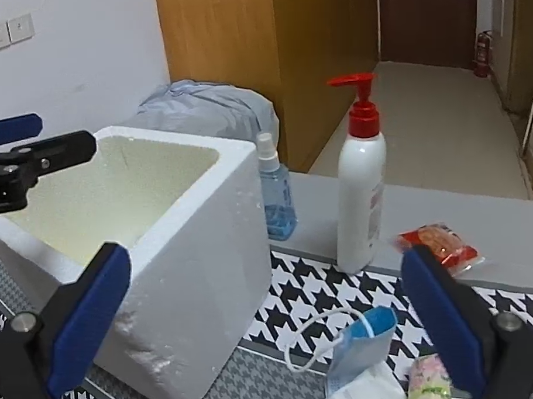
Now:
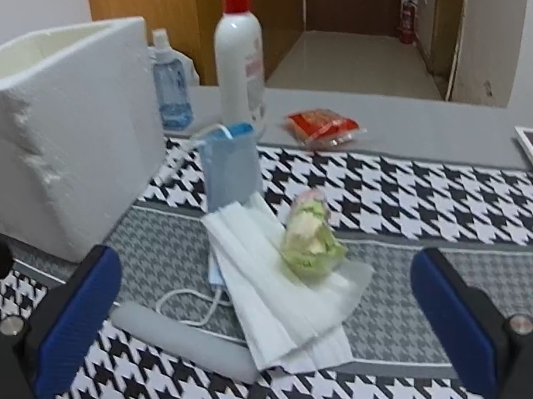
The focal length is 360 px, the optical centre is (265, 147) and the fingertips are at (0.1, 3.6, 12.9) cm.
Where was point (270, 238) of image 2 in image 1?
out of view
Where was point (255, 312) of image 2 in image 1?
out of view
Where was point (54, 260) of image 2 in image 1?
out of view
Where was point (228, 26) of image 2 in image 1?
[355, 151]
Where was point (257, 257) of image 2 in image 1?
out of view
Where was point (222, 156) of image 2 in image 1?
[359, 347]
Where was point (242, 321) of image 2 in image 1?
out of view
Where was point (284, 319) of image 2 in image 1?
out of view
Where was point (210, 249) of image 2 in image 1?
out of view
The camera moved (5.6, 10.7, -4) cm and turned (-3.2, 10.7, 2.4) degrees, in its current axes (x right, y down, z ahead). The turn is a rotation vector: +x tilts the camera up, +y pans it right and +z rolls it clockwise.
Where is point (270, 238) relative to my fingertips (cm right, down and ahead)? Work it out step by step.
In image 1: out of view, so can't triangulate
Depth by eye ≈ 25.8 cm
Right of the camera ≈ 0.4 cm
Down from the camera ≈ 6.7 cm
From the fingertips = (right, down, depth) - fingertips = (0.4, 6.7, 25.8) - (0.1, 3.6, 12.9) = (0.3, 3.1, 12.9) cm
If I closed now, would that point be between the fingertips? no
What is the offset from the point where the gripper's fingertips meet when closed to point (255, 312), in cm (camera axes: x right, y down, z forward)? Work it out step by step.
In image 1: out of view, so can't triangulate
Depth by eye ≈ 19.6 cm
Right of the camera ≈ -0.6 cm
Down from the camera ≈ 9.8 cm
From the fingertips = (right, down, depth) - fingertips = (-0.6, 9.8, 19.6) - (0.1, 3.6, 12.9) = (-0.7, 6.2, 6.7) cm
If I closed now, would that point be between the fingertips? no
